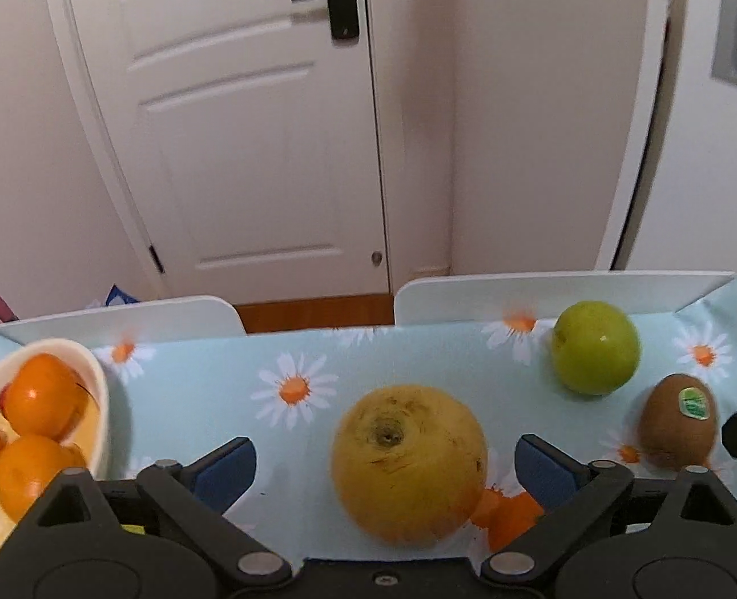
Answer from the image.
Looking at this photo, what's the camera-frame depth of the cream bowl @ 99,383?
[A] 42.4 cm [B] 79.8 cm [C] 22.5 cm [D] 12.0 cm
C
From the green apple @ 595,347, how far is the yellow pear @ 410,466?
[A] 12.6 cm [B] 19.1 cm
A
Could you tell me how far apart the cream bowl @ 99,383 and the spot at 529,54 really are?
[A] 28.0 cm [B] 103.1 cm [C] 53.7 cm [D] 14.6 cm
C
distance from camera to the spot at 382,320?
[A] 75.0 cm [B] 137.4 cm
B
